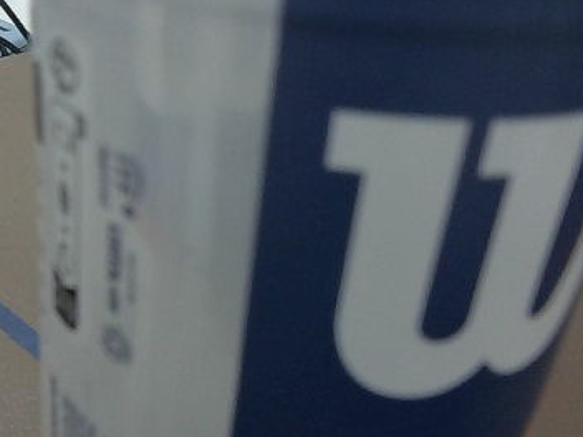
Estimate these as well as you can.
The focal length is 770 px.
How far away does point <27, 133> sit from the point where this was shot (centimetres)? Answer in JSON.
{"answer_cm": 48.0}

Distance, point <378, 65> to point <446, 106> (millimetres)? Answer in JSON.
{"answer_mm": 10}

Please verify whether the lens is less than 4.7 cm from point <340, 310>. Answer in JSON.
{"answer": false}

